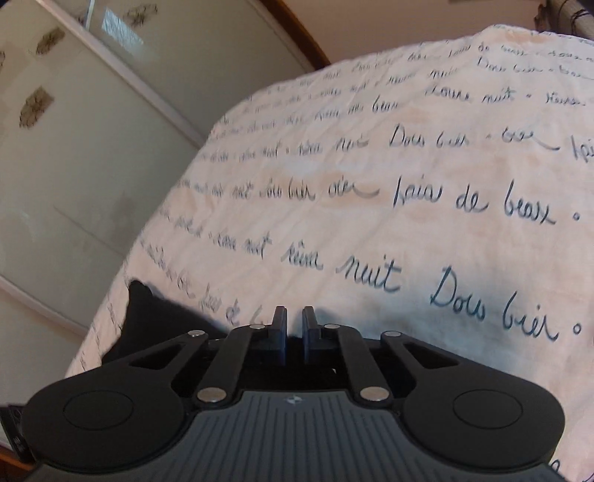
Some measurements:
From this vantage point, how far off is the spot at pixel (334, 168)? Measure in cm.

Looks like 25.6 cm.

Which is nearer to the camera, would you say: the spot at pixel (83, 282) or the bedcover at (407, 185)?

Closer: the bedcover at (407, 185)

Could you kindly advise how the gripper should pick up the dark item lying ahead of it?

Pinch it gently and lift slowly.

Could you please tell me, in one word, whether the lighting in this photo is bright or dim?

Dim

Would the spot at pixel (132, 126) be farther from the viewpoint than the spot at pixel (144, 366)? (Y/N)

Y.

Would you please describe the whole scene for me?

A black gripper is held over a pale fabric covered in rows of handwriting-style words, with something dark lying on it just beyond the fingers. Behind it on the left are pale panels with a few brownish decorative motifs, and a plain wall is visible at the top.

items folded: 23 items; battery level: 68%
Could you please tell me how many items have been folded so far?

23 items

